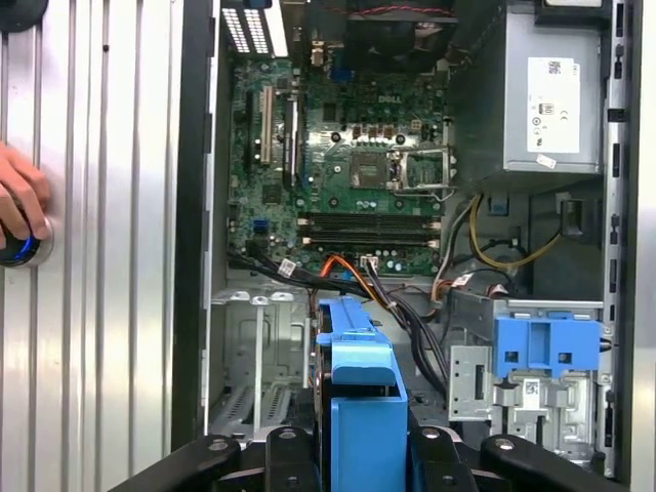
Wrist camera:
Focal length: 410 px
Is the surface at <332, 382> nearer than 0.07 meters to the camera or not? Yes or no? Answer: No
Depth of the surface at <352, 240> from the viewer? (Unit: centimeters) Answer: The depth is 46.0 centimeters.
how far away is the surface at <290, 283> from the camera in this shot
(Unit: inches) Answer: Approximately 16.0 inches.
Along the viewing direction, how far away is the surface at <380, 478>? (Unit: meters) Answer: Its depth is about 0.110 meters.
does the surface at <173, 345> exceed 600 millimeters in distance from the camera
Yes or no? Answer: No
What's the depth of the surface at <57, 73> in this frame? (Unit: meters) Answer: I'd say 0.484 meters.
